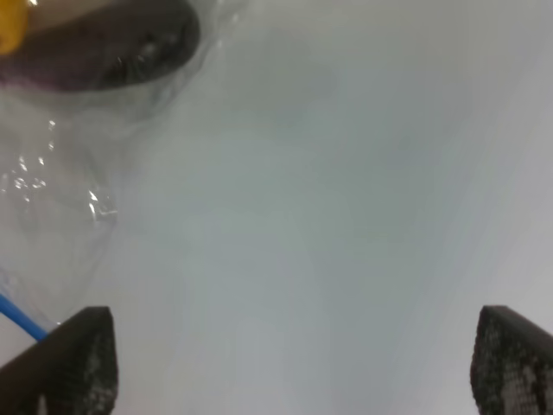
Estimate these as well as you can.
* **the spot at pixel (358,245) observed depth:** 335 mm
* **the spot at pixel (102,251) range from camera:** 369 mm
* **lens-to-spot at pixel (267,129) distance:** 335 mm
* **point-to-point distance the spot at pixel (358,245)–the spot at pixel (501,14):** 157 mm
